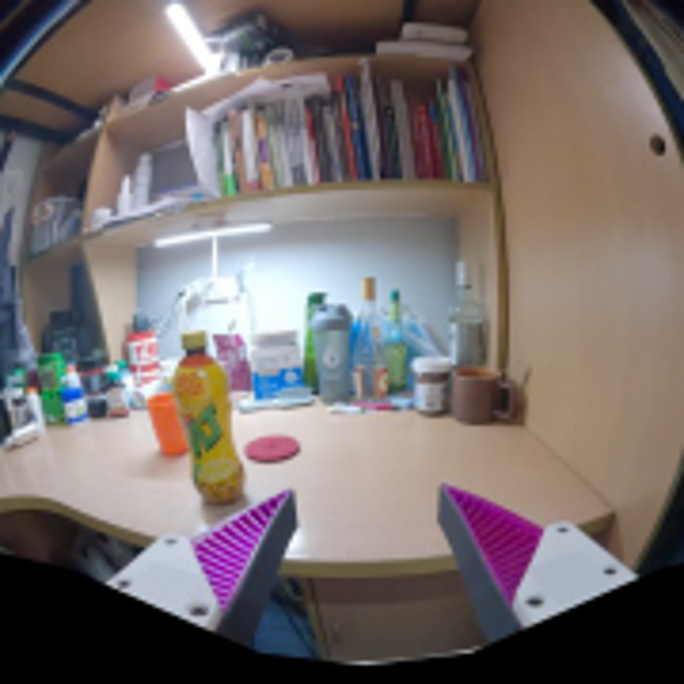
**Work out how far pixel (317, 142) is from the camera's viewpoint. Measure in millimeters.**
634

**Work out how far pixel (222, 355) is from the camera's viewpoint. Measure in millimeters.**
852

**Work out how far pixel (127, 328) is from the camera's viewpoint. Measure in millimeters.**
881

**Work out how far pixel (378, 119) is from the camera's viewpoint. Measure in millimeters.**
575

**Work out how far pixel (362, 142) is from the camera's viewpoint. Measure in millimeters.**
604

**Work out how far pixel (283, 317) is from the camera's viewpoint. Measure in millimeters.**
976

